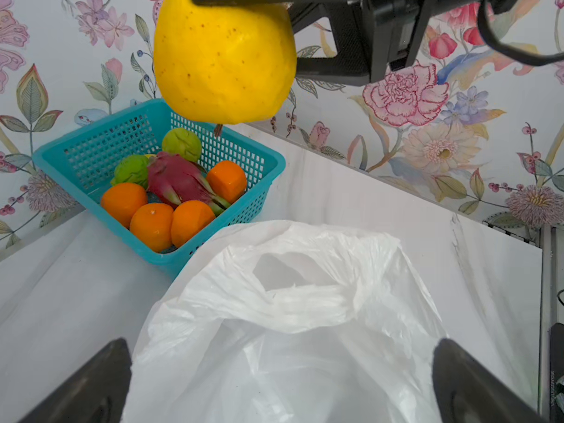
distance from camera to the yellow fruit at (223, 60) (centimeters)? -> 13.7 centimeters
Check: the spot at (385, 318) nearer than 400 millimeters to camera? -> yes
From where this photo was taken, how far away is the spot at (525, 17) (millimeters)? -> 441 millimeters
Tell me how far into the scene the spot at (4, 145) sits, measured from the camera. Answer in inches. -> 18.8 inches
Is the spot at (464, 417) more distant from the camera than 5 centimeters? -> yes
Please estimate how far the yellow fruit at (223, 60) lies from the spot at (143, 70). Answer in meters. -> 0.575 meters
